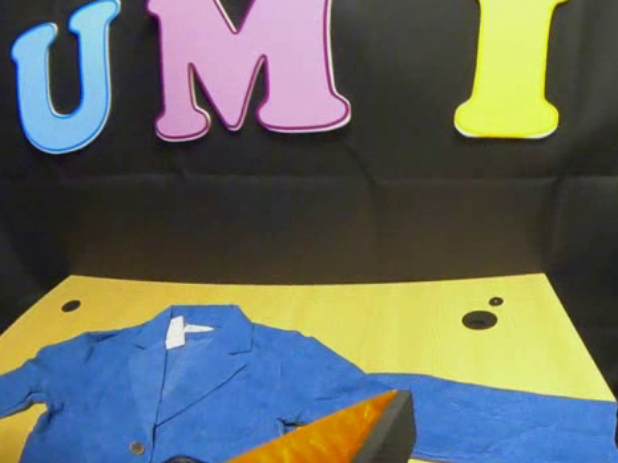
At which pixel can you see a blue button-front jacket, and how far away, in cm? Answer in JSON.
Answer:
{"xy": [186, 386], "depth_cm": 55.9}

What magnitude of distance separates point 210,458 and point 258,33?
2.106 ft

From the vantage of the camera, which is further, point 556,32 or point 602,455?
point 556,32

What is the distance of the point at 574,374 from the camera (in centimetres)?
43.6

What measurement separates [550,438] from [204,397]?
0.430 m

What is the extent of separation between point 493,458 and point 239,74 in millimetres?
676

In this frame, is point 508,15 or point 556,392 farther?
point 508,15

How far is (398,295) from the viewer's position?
29.27 inches

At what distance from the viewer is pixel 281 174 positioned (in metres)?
0.720

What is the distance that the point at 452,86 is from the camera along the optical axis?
22.77 inches

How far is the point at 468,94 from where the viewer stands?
578 mm

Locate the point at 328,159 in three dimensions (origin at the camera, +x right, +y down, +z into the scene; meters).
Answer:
(0.029, -0.129, 0.686)

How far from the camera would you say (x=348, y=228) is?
29.52 inches

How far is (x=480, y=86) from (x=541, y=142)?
14.7 cm

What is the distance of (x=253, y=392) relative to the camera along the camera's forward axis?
52.6cm

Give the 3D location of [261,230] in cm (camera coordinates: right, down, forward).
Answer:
(-9.0, -0.2, 79.1)

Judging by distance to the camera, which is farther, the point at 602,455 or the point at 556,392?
the point at 556,392

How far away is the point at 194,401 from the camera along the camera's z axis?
0.524 m
